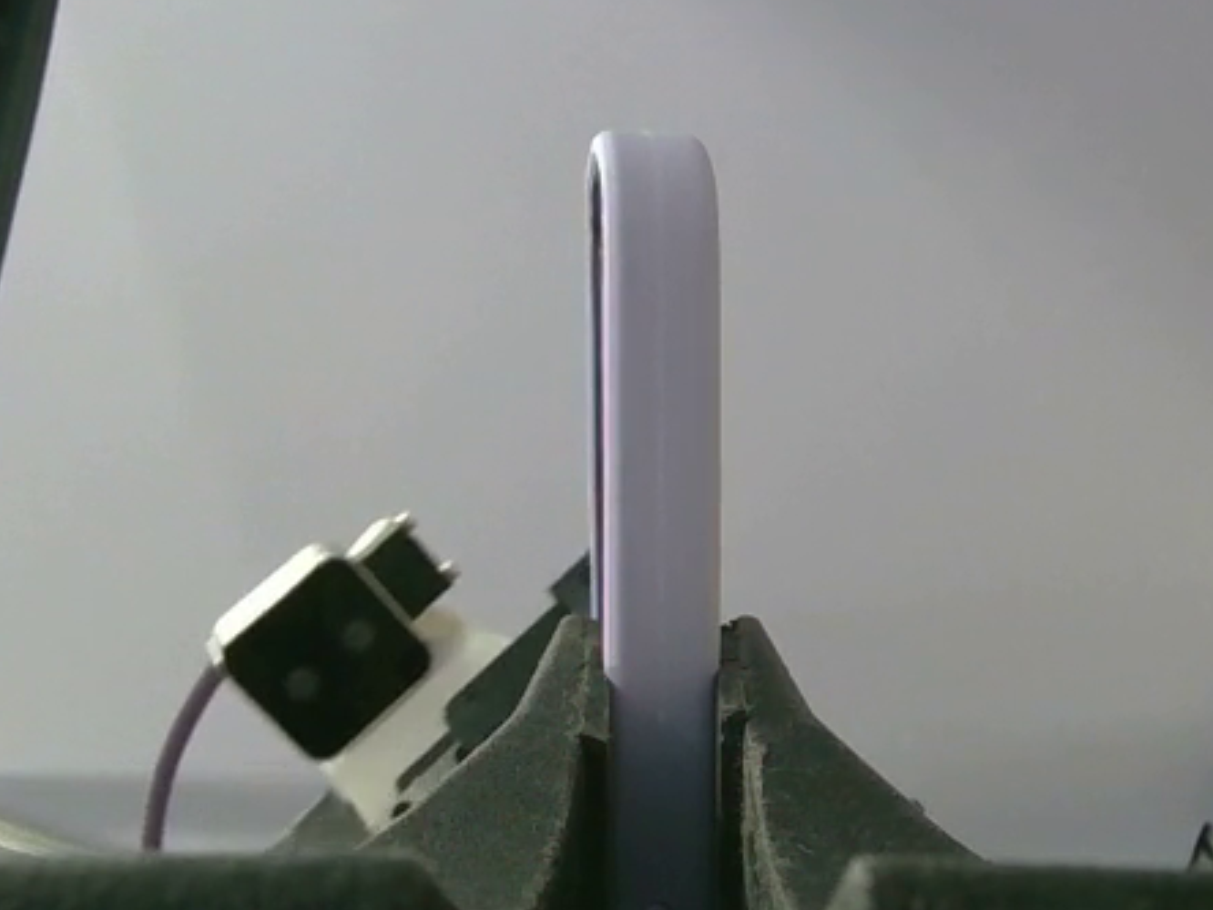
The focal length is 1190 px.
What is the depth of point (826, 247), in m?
0.739
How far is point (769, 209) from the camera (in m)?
0.742
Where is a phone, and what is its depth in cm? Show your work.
Position in the image: (654, 244)
Edges: (602, 646), (717, 645)
Size in the image = sqrt((717 - 602)^2 + (646 - 645)^2) = 115 px
Actual size ≈ 1.1 cm
Depth = focal length * actual size / size in the image = 1190 * 1.1 / 115 = 11.4 cm
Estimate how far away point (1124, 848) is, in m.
0.760
